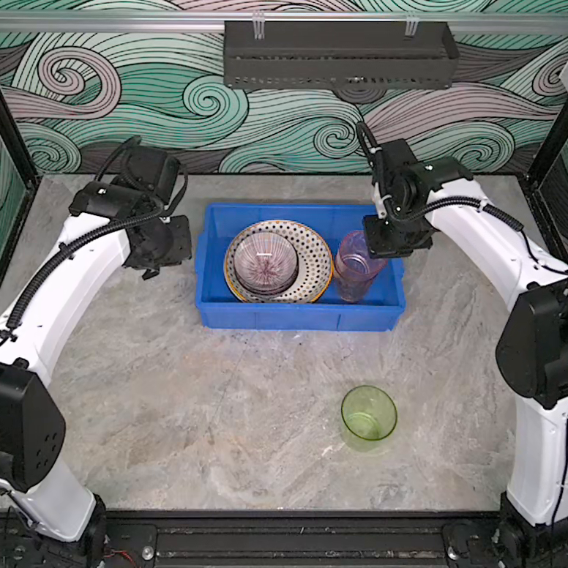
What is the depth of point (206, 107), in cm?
114.1
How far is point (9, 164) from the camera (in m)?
1.20
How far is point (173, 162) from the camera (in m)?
0.68
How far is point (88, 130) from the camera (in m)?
1.18
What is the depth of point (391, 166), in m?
0.75
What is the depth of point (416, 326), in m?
0.99
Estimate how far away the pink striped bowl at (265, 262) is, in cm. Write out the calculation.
Edge pixels: (243, 284), (287, 240)
Actual size ≈ 11.3 cm
Size in the image = sqrt((287 - 243)^2 + (284 - 240)^2) = 62 px
Focal length ≈ 530 px
Depth = focal length * actual size / size in the image = 530 * 11.3 / 62 = 96.6 cm
